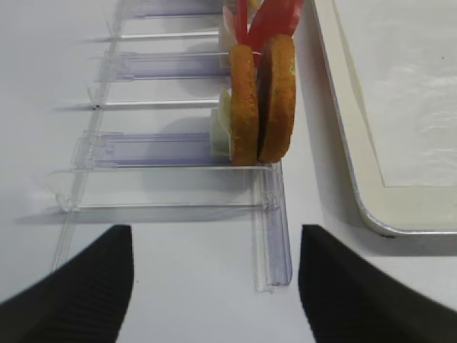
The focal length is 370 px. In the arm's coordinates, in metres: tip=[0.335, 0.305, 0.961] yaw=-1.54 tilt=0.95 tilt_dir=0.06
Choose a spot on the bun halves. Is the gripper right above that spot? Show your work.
Bun halves: at (264, 99)
Spot straight below the gripper: (223, 332)
Gap right in the picture: about 0.034 m
Gap up in the picture: about 0.148 m
Picture right, in the arm's axes = (cos(yaw), sin(yaw)) = (cos(-1.54), sin(-1.54)) = (0.031, -1.000)
Picture up, in the arm's axes = (-sin(yaw), cos(yaw)) = (1.000, 0.031)
Move = gap right * picture right + gap up * picture up = 0.034 * (0.031, -1.000) + 0.148 * (1.000, 0.031) = (0.149, -0.029) m
Target = tip + move = (0.335, 0.305) + (0.149, -0.029) = (0.484, 0.276) m
Length of the move = sqrt(0.149^2 + (-0.029)^2) = 0.152 m
Lined up (within 0.02 m)? 0.152 >= 0.02, so no
